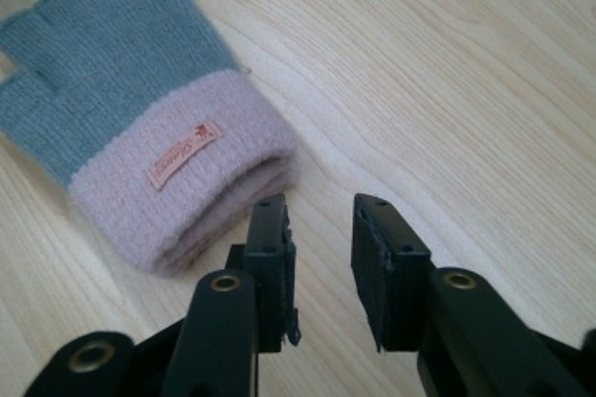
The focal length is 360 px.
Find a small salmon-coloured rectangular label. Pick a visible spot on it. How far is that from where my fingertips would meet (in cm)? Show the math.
Where the fingertips would meet: at (317, 226), depth ~ 11.2 cm
Small salmon-coloured rectangular label: at (206, 133), depth ~ 13.3 cm
Ahead = object depth - fingertip depth = 13.3 - 11.2 = 2.1 cm
Right of the fingertips ~ -3.9 cm
Down from the fingertips ~ -3.3 cm
Distance = sqrt(ahead**2 + right**2 + down**2) = sqrt(2.1**2 + (-3.9)**2 + (-3.3)**2) = 5.5 cm
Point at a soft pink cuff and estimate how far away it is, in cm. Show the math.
Position in the image: (161, 224)
Edges: (107, 234), (270, 106)
Apparent size = sqrt((270 - 107)**2 + (234 - 106)**2) = 207 px
Real size ~ 7.7 cm
Depth = focal length * real size / apparent size = 360 * 7.7 / 207 = 13.4 cm
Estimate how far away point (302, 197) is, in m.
0.168
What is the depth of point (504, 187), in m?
0.174
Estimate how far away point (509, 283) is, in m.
0.161
